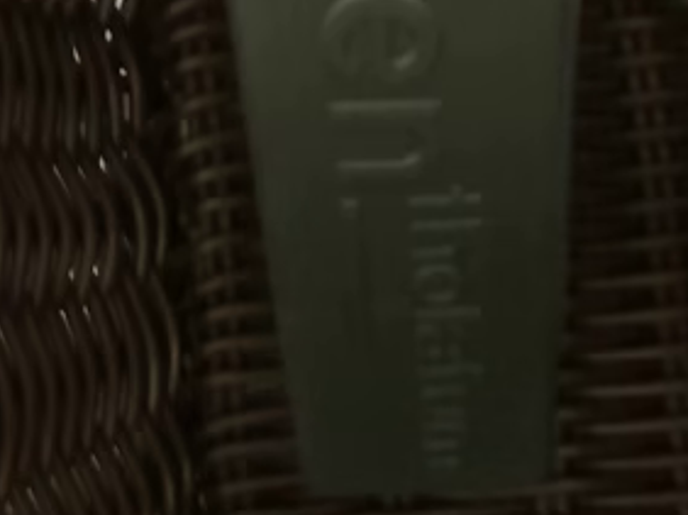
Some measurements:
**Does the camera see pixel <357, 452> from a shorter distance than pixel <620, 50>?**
Yep.

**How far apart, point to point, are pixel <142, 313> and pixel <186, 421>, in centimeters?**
~2.0 cm.

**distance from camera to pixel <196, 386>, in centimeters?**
~24.2 cm.

